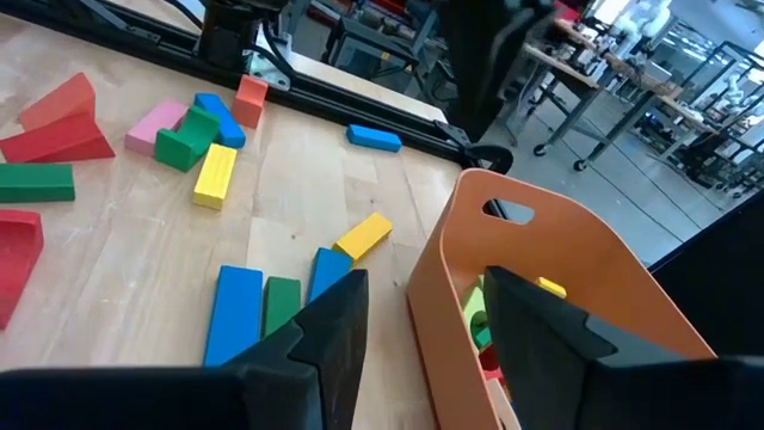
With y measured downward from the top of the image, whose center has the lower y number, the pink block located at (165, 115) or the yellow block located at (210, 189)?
The pink block.
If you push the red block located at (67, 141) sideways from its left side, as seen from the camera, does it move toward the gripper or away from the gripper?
Toward the gripper.
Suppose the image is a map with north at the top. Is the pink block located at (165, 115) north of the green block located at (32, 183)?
Yes.
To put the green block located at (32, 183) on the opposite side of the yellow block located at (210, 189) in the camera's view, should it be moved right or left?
Right.
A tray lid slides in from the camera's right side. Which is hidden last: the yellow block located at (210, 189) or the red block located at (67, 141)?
The red block.
